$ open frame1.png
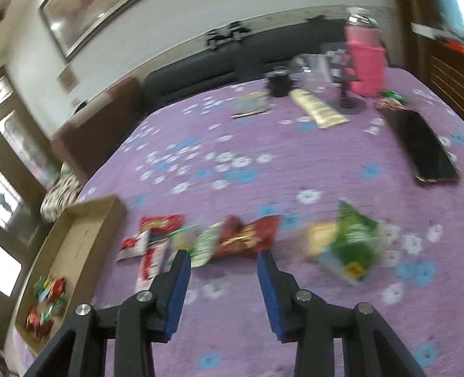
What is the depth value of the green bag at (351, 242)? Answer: 132 mm
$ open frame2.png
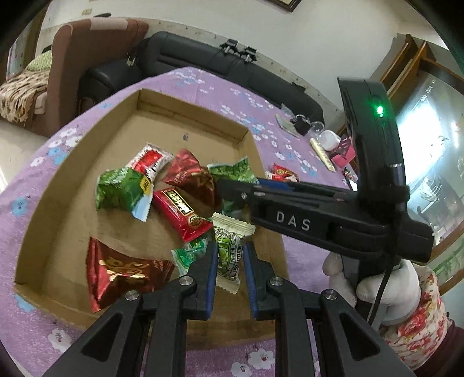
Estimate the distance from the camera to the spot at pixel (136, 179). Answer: 128 mm
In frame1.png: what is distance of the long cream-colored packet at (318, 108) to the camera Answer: 316 mm
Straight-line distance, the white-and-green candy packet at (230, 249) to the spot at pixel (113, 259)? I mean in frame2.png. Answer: 80 mm
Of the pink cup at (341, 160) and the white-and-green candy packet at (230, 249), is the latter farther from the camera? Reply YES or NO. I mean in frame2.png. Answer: NO
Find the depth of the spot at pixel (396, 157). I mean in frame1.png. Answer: 207 mm
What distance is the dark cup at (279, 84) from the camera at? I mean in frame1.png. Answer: 417 mm
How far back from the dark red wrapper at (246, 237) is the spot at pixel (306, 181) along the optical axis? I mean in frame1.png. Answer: 59 mm
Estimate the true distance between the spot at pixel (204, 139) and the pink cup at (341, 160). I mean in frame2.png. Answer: 557 mm
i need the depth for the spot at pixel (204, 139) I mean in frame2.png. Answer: 262 mm
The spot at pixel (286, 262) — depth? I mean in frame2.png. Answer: 144 mm
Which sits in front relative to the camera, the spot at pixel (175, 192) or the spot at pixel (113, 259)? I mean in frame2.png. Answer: the spot at pixel (113, 259)
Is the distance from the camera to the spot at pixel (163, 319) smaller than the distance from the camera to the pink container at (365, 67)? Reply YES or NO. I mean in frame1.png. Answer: YES
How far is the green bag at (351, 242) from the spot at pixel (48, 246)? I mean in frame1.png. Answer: 500 mm
